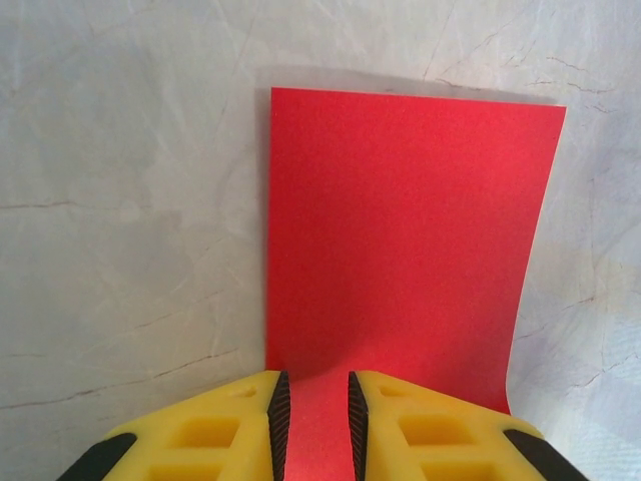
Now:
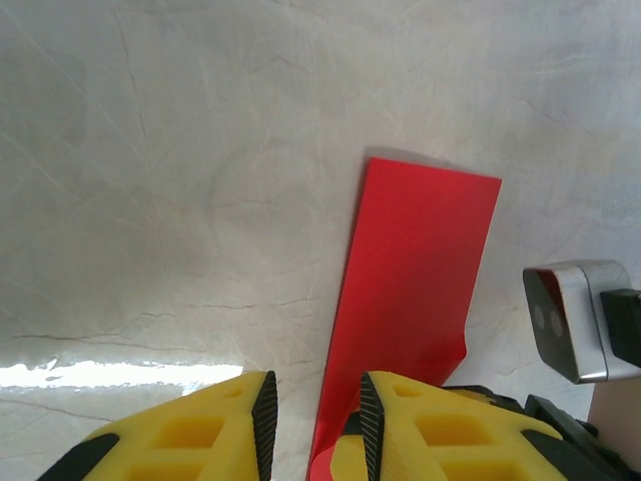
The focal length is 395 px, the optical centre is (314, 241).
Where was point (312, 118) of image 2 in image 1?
[129, 19]
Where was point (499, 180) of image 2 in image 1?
[554, 109]
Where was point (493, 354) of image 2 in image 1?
[563, 364]
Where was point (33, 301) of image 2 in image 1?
out of view
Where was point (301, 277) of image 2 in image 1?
[189, 323]
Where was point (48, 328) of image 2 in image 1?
out of view
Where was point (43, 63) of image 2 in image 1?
out of view
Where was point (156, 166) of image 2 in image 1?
out of view
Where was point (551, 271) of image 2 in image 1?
moved
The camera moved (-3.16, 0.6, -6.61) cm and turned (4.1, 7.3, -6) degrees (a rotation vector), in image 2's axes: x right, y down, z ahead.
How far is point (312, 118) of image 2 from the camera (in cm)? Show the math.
In image 1: (129, 19)
Lens distortion: small
Without the rotation = (129, 19) rotated by (-4.1, -7.3, 6) degrees = (97, 21)
Disparity in x = 97 - 312 = -215 px
Pixels from centre = 97 - 314 = -217 px
Depth = (focal length · move right - pixels from centre · move ahead) / disparity = (395 · (-3.16) - (-217) · (-6.61)) / (-215) = (-1248.2 - 1434.37) / (-215) = -2682.57 / (-215) = 12.5 cm
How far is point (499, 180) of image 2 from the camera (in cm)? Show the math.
In image 1: (554, 109)
Lens distortion: small
Without the rotation = (554, 109) rotated by (-4.1, -7.3, 6) degrees = (496, 168)
Disparity in y = 168 - 180 = -12 px
Pixels from centre = 168 - 241 = -73 px
Depth = (focal length · move down - pixels from centre · move ahead) / disparity = (395 · 0.6 - (-73) · (-6.61)) / (-12) = (237 - 482.53) / (-12) = -245.53 / (-12) = 20.5 cm
